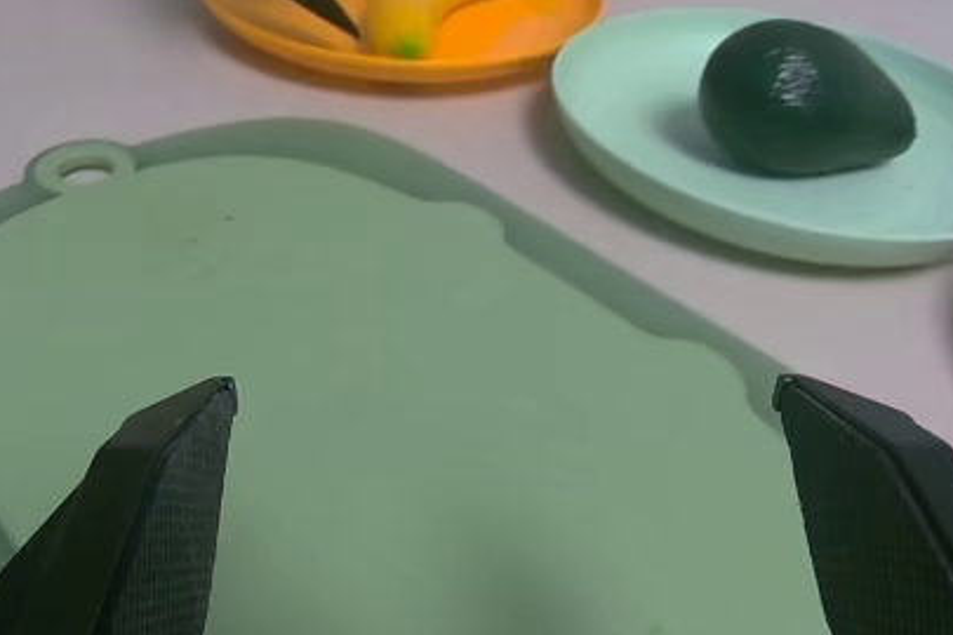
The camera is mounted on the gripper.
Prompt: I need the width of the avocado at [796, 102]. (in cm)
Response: 7.2 centimetres

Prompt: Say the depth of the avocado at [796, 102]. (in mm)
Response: 315 millimetres

